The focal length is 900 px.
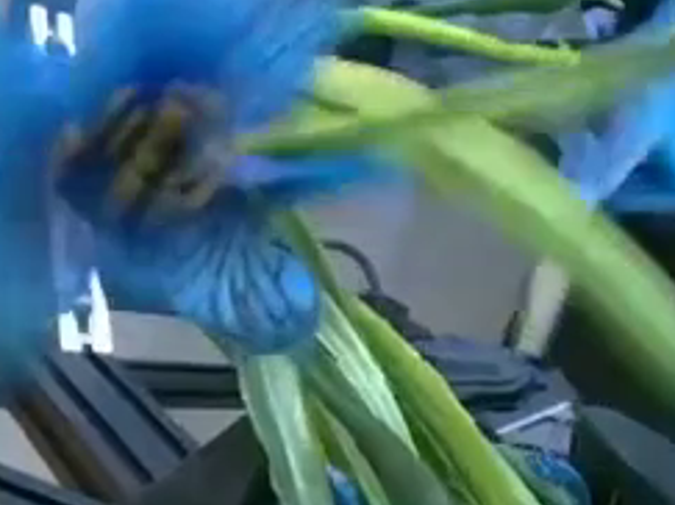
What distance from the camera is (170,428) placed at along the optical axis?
29.0 cm

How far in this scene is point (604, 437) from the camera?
0.092m

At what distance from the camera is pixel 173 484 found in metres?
0.079

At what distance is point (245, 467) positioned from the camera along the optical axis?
8.5cm

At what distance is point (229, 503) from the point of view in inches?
3.08

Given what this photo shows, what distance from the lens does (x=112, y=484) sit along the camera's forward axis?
25.4 centimetres

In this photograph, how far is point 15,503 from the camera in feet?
0.749
